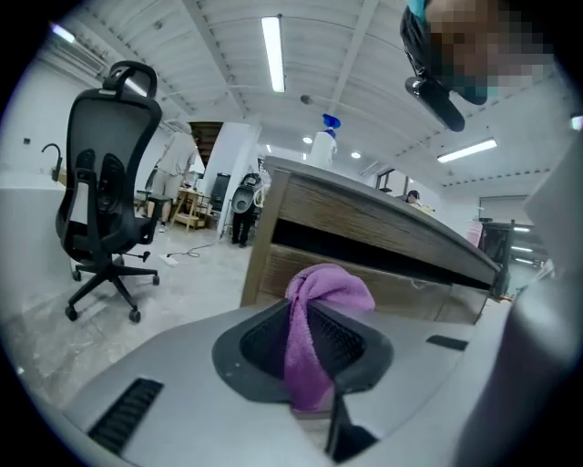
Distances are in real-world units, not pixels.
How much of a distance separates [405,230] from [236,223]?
7.817 feet

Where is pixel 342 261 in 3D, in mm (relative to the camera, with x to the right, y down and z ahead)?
(59, 35, 163)

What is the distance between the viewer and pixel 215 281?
1.063 metres

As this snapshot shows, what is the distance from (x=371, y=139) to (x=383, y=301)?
3.508 m

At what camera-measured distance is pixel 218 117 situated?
2.519m

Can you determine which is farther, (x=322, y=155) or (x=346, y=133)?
(x=346, y=133)

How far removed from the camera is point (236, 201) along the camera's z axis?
2207mm

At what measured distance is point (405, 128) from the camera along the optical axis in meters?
1.723

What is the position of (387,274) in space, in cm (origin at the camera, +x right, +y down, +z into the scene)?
(13.1, 5.8, 16.7)

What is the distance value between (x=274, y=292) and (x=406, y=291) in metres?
0.205

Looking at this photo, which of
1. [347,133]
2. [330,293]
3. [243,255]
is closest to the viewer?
[330,293]

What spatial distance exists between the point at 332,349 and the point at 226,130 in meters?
3.984

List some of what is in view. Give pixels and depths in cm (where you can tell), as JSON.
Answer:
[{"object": "wooden cabinet", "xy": [364, 240], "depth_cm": 15.8}, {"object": "white spray bottle", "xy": [322, 144], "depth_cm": 22.8}, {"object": "black office chair", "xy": [107, 197]}]

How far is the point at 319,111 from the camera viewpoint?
209.1 cm

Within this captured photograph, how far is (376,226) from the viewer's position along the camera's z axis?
15.8cm

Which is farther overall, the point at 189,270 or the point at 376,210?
the point at 189,270

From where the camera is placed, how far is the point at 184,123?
260.6 cm

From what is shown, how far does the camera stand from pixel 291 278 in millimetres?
160
